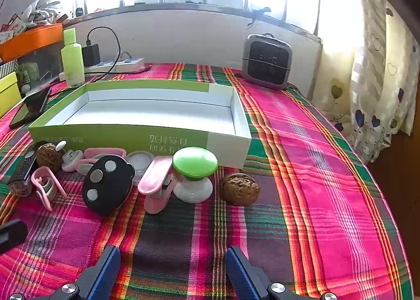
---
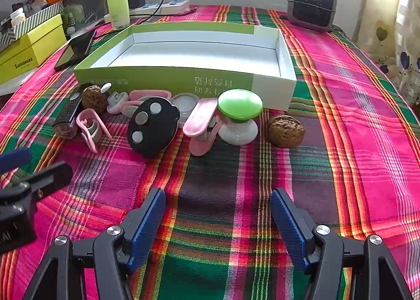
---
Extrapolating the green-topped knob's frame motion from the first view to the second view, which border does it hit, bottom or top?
Top
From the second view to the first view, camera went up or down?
Up
